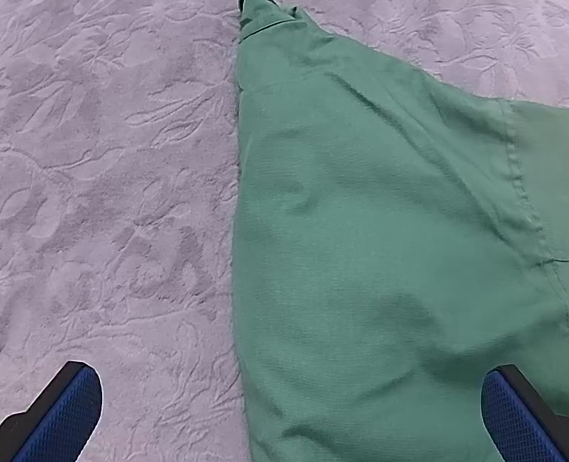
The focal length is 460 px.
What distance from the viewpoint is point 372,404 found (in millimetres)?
217

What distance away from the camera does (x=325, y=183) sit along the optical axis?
0.26 metres

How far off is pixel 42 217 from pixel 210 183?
122mm

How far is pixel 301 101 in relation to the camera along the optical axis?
269mm

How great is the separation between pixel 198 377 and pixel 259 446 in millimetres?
64

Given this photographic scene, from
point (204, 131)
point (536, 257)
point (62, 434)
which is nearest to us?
point (62, 434)

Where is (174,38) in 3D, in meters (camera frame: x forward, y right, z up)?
(0.328, -0.086, 0.150)

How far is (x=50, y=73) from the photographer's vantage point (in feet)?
1.05

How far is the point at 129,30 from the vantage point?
12.99 inches

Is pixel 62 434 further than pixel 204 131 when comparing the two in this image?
No

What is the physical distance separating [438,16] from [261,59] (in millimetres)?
176

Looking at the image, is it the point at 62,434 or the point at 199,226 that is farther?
the point at 199,226

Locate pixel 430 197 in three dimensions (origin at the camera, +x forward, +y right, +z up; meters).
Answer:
(0.255, 0.084, 0.020)

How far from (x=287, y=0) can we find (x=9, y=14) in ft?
0.85

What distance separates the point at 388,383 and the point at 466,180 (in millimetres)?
127

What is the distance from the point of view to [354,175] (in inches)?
10.10

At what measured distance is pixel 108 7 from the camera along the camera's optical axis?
13.28 inches

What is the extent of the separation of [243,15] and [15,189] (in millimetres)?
209

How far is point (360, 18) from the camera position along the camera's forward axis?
343 millimetres

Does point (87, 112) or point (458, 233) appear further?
point (87, 112)

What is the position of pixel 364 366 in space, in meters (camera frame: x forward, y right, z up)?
(0.222, 0.041, -0.068)

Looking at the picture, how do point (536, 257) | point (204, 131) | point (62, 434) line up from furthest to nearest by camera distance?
point (204, 131) → point (536, 257) → point (62, 434)

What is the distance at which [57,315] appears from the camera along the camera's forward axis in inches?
10.51
